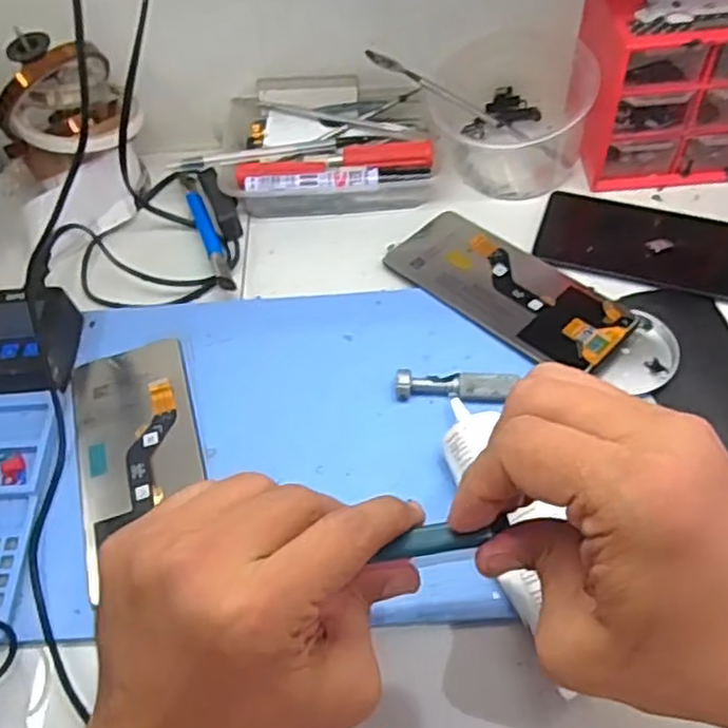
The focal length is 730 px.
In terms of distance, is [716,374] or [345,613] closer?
[345,613]

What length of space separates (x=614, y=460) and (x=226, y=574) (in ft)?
0.396

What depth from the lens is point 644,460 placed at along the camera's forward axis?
0.203 meters

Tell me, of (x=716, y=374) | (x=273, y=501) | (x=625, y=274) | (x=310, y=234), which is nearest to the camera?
(x=273, y=501)

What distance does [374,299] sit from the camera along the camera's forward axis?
0.493m

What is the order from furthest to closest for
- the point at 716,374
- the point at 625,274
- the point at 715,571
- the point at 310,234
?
the point at 310,234, the point at 625,274, the point at 716,374, the point at 715,571

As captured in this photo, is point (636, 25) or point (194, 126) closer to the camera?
point (636, 25)

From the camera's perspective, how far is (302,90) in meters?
0.577

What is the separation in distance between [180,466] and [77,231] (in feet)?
0.698

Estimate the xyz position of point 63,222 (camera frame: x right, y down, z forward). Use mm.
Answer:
(-218, -103, 527)

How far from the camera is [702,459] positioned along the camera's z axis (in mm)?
207

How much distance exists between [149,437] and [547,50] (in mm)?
410

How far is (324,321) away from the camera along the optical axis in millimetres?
482

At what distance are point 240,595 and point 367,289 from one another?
1.017 ft

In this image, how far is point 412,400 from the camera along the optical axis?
0.444 meters

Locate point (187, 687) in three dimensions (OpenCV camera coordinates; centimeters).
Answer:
(-5.4, 9.8, 22.1)

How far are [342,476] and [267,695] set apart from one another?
200 millimetres

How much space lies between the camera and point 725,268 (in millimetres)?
489

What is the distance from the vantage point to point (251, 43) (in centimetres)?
56.3

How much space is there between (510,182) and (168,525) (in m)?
0.401

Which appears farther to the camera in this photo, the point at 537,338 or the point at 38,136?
the point at 38,136

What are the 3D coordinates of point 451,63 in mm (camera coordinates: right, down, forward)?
(68, -234, 567)

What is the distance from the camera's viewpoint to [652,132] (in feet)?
1.696
